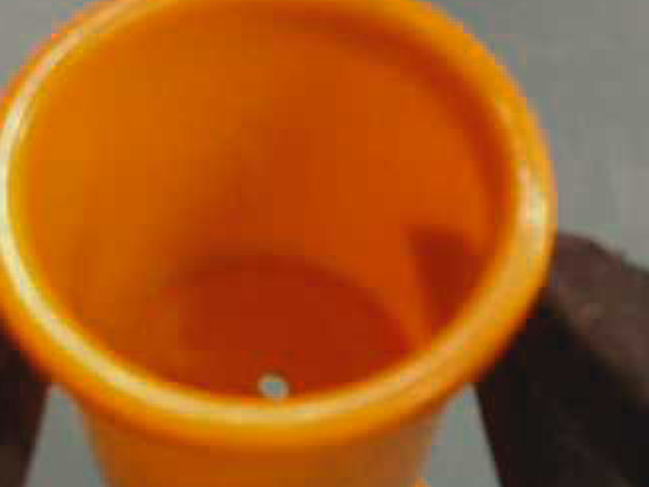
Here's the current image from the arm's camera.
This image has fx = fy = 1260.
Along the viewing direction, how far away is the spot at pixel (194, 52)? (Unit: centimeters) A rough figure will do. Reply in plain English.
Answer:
The spot at pixel (194, 52) sits 13 centimeters from the camera.
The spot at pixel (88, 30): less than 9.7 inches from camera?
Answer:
Yes.
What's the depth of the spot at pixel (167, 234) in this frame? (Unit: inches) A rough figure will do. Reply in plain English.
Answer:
In camera coordinates, the spot at pixel (167, 234) has a depth of 6 inches.
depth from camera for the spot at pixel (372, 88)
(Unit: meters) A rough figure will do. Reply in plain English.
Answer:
Seen from the camera, the spot at pixel (372, 88) lies at a depth of 0.13 meters.
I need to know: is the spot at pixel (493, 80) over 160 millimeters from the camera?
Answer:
No.
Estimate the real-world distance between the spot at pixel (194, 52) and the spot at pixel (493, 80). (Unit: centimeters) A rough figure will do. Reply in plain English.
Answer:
The 3D distance between the spot at pixel (194, 52) and the spot at pixel (493, 80) comes to 3 centimeters.
